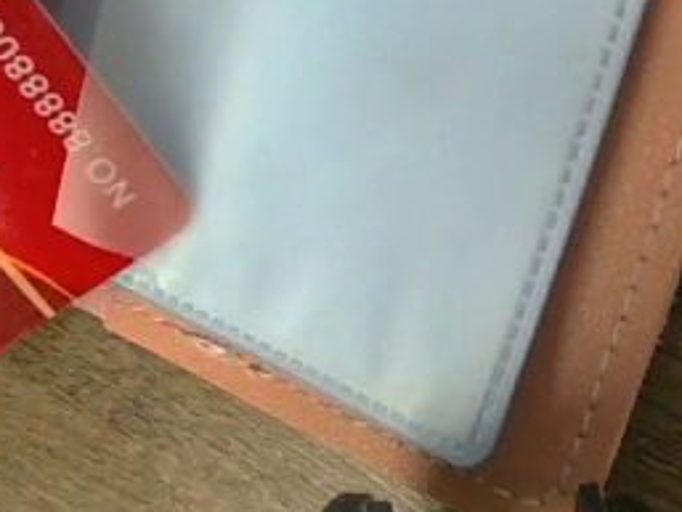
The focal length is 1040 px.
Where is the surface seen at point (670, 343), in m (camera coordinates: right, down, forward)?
(0.030, 0.008, 0.094)

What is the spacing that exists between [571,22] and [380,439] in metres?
0.044

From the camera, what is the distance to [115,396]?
125mm

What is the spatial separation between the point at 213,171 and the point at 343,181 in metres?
0.015

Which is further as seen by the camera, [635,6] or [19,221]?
[19,221]

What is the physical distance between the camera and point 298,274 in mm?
105

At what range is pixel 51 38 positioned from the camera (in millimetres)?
104

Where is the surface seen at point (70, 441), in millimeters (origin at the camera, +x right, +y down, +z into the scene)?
(-31, 22, 128)

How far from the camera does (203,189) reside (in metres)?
0.110

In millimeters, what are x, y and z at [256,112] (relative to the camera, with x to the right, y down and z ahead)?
(-8, -15, 106)

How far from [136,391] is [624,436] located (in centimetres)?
5.7

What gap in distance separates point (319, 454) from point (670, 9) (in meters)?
0.058

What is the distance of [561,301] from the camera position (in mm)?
93

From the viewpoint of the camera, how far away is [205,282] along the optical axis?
11.1cm

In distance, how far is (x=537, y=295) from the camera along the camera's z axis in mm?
93

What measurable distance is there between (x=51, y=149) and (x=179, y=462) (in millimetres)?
38

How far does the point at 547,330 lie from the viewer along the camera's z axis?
9.3 cm

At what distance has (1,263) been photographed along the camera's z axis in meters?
0.112

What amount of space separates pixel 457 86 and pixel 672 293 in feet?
0.089

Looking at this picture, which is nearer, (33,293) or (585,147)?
(585,147)
